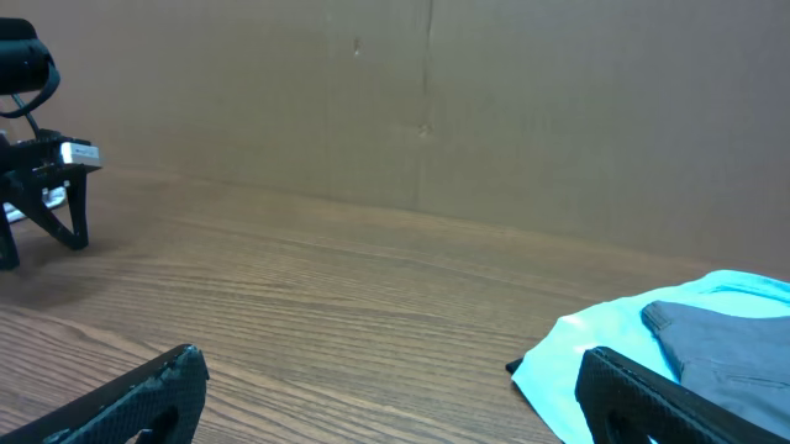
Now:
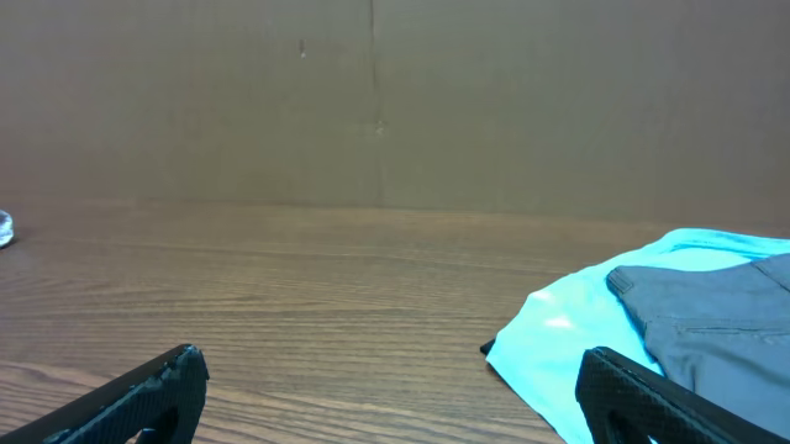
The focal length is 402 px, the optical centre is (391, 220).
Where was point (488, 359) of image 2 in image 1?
[513, 378]
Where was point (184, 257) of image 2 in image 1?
[220, 237]
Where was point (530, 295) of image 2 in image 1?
[560, 318]
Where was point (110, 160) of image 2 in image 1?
[159, 136]
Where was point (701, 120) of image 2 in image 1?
[760, 160]
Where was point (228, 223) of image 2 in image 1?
[264, 210]
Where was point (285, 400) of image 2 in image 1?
[309, 391]
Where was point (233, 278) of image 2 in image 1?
[266, 264]
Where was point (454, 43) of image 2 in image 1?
[510, 56]
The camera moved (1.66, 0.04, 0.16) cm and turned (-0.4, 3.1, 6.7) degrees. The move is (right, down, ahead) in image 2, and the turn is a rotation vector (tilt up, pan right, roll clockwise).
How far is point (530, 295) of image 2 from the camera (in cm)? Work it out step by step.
In image 1: (560, 318)
Lens distortion: small
Corrected for the turn = (560, 318) rotated by (0.4, -3.1, -6.7) degrees = (545, 294)
Shift in x = 545 - 530 = 15 px
Pixels from centre = 545 - 391 = 154 px
Depth = (focal length * move right - pixels from centre * move ahead) / shift = (402 * 1.66 - 154 * 0.16) / 15 = (667.32 - 24.64) / 15 = 642.68 / 15 = 42.8 cm
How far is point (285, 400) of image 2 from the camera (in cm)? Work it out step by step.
In image 1: (309, 391)
Lens distortion: small
Corrected for the turn = (309, 391) rotated by (0.4, -3.1, -6.7) degrees = (307, 399)
Shift in x = 307 - 285 = 22 px
Pixels from centre = 307 - 391 = -84 px
Depth = (focal length * move right - pixels from centre * move ahead) / shift = (402 * 1.66 - (-84) * 0.16) / 22 = (667.32 - (-13.44)) / 22 = 680.76 / 22 = 30.9 cm
